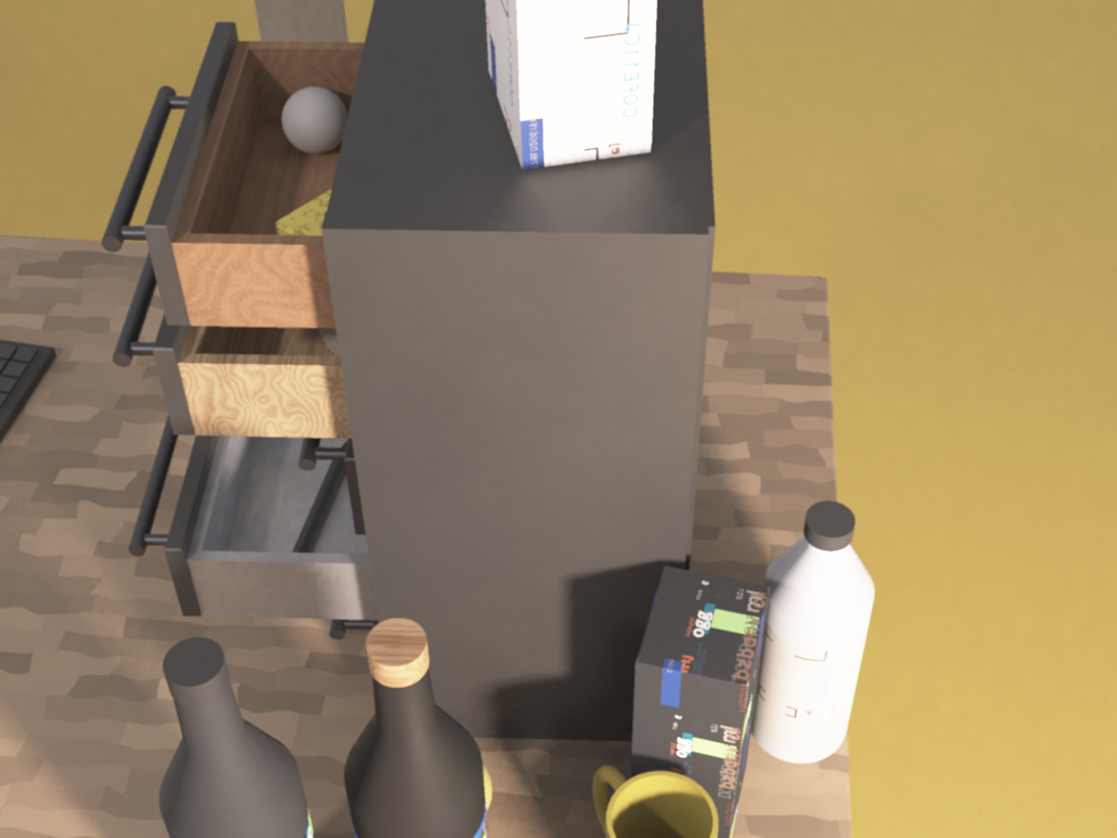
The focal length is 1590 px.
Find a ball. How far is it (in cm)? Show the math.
Pixel: (315, 120)
Edge pixels: (314, 87), (314, 153)
Span in pixels = 153 - 87 = 66 px
Actual span ≈ 3.9 cm
Depth = focal length * actual span / span in pixels = 1590 * 3.9 / 66 = 94.0 cm
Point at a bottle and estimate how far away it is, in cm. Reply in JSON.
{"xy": [411, 750], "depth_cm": 82.5}
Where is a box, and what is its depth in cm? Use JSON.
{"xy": [699, 683], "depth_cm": 90.3}
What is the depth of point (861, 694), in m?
2.02
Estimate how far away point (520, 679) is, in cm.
105.3
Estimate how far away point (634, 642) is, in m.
1.02
